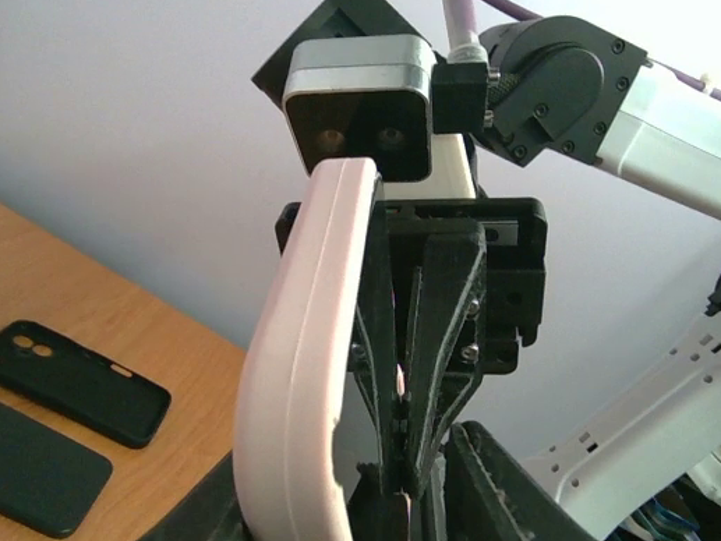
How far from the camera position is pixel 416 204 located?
0.209 metres

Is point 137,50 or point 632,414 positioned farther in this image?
point 137,50

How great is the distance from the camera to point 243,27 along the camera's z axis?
0.612 meters

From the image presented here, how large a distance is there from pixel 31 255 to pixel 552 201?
579 mm

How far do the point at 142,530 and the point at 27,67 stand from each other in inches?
21.62

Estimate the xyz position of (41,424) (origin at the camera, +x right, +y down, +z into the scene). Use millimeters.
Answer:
(-234, 113, 399)

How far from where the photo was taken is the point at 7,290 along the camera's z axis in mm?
511

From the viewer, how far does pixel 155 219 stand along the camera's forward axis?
26.68 inches

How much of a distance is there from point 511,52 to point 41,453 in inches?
15.47

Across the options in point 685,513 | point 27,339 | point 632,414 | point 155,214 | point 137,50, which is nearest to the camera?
point 632,414

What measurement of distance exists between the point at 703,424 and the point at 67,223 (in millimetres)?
697

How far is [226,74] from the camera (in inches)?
24.66

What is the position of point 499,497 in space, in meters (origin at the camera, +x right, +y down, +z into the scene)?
(0.017, 0.027, 0.066)

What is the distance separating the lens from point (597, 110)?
10.00 inches

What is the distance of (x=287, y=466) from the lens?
0.206ft

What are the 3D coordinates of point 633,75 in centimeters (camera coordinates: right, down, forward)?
(12.8, -9.1, 25.0)

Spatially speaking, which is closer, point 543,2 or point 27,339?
point 27,339

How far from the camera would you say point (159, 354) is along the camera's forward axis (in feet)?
1.848

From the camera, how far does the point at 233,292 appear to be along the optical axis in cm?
69.8

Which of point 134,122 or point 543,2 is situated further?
point 134,122

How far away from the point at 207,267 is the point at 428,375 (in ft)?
1.890

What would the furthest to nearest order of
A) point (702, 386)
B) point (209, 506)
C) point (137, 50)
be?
point (137, 50) > point (702, 386) > point (209, 506)

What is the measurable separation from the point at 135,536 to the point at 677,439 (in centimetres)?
36.9
